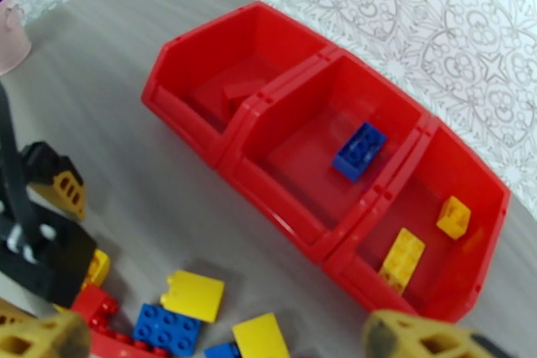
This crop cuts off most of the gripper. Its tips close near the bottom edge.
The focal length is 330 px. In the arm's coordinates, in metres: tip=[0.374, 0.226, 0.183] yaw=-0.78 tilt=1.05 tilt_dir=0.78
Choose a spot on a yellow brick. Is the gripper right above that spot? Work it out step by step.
Yellow brick: pixel (257, 336)
Where the gripper would land: (229, 351)
Offset right in the image ≈ 0.021 m
Offset up in the image ≈ 0.011 m
Image right, in the arm's axes = (cos(yaw), sin(yaw)) = (cos(-0.78), sin(-0.78)) = (0.711, -0.703)
Image up, in the arm's axes = (-sin(yaw), cos(yaw)) = (0.703, 0.711)
Move = offset right · image right + offset up · image up = 0.021 · (0.711, -0.703) + 0.011 · (0.703, 0.711) = (0.023, -0.007) m
Target = tip + move = (0.374, 0.226) + (0.023, -0.007) = (0.397, 0.219) m
Distance to move = √(0.023² + (-0.007)²) = 0.024 m
Lined up (within 0.02 m)? 0.024 ≥ 0.02, so no
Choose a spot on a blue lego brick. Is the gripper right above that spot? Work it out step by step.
Blue lego brick: pixel (160, 327)
Where the gripper would land: (229, 351)
Offset right in the image ≈ -0.052 m
Offset up in the image ≈ 0.017 m
Image right, in the arm's axes = (cos(yaw), sin(yaw)) = (cos(-0.78), sin(-0.78)) = (0.711, -0.703)
Image up, in the arm's axes = (-sin(yaw), cos(yaw)) = (0.703, 0.711)
Move = offset right · image right + offset up · image up = -0.052 · (0.711, -0.703) + 0.017 · (0.703, 0.711) = (-0.025, 0.049) m
Target = tip + move = (0.374, 0.226) + (-0.025, 0.049) = (0.349, 0.275) m
Distance to move = √((-0.025)² + 0.049²) = 0.055 m
Lined up (within 0.02 m)? 0.055 ≥ 0.02, so no
